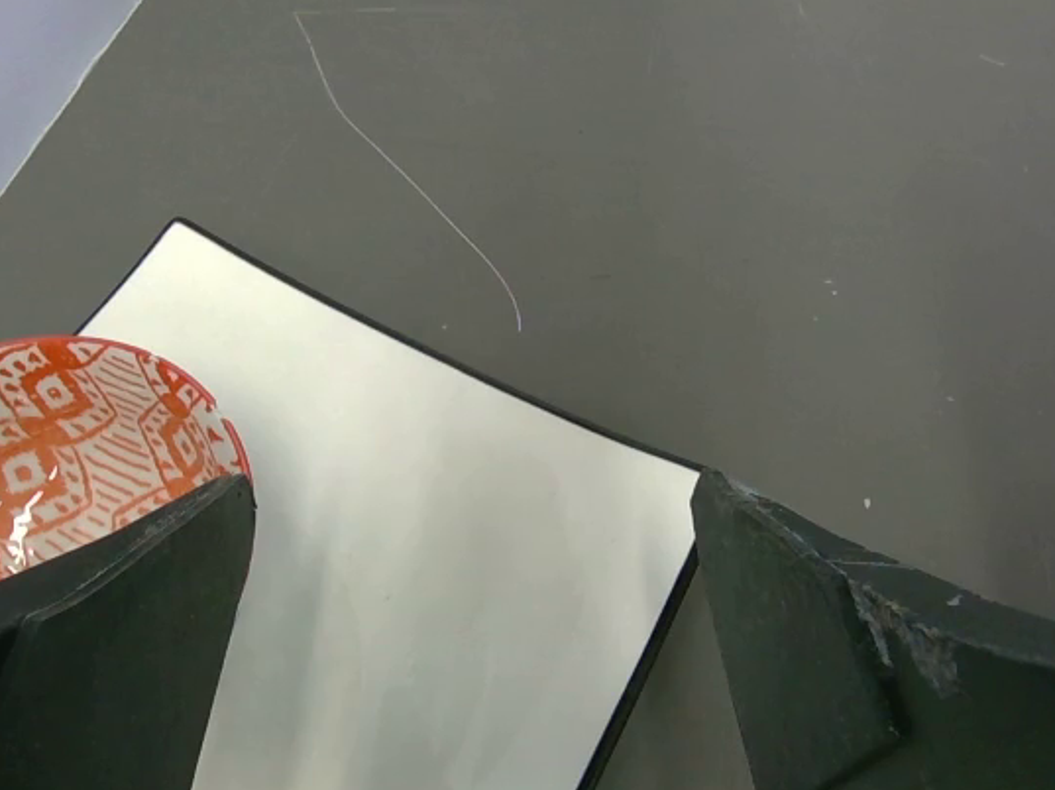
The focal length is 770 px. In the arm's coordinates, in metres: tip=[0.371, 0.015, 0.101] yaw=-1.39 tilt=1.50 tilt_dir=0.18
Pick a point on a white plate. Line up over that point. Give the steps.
White plate: pixel (415, 570)
Where the gripper would land: (481, 623)
Gap right in the image ≈ -0.018 m
Gap up in the image ≈ 0.016 m
Image right, in the arm's axes = (cos(yaw), sin(yaw)) = (cos(-1.39), sin(-1.39)) = (0.180, -0.984)
Image up, in the arm's axes = (-sin(yaw), cos(yaw)) = (0.984, 0.180)
Move = gap right · image right + gap up · image up = -0.018 · (0.180, -0.984) + 0.016 · (0.984, 0.180) = (0.013, 0.021) m
Goal = tip + move = (0.371, 0.015) + (0.013, 0.021) = (0.384, 0.036) m
Length of the move = √(0.013² + 0.021²) = 0.025 m
Lined up already (within 0.02 m)? 0.025 ≥ 0.02, so no
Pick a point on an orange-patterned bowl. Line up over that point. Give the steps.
Orange-patterned bowl: pixel (2, 452)
Where the gripper would land: (481, 623)
Gap right in the image ≈ -0.133 m
Gap up in the image ≈ 0.039 m
Image right, in the arm's axes = (cos(yaw), sin(yaw)) = (cos(-1.39), sin(-1.39)) = (0.180, -0.984)
Image up, in the arm's axes = (-sin(yaw), cos(yaw)) = (0.984, 0.180)
Move = gap right · image right + gap up · image up = -0.133 · (0.180, -0.984) + 0.039 · (0.984, 0.180) = (0.014, 0.138) m
Goal = tip + move = (0.371, 0.015) + (0.014, 0.138) = (0.385, 0.153) m
Length of the move = √(0.014² + 0.138²) = 0.139 m
Lined up already (within 0.02 m)? 0.139 ≥ 0.02, so no
